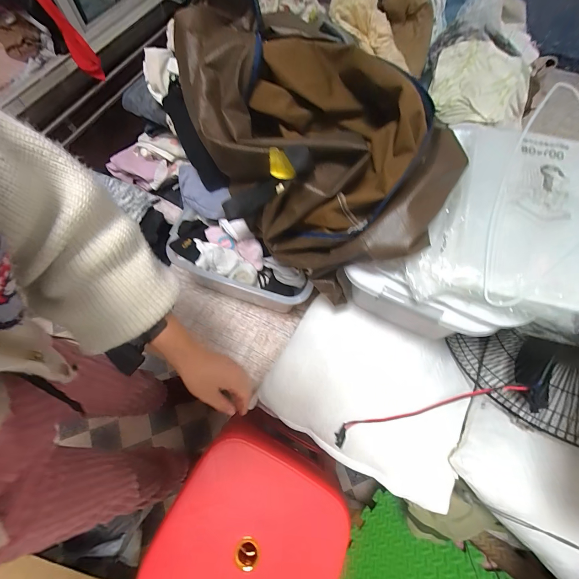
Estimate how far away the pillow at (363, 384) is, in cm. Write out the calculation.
Opposite edges: (271, 366), (458, 478)
Real size ≈ 43.8 cm
Size in pixels = √((458 - 271)² + (478 - 366)²) = 218 px
Focal length ≈ 280 px
Distance = focal length × real size / size in pixels = 280 × 43.8 / 218 = 56.3 cm
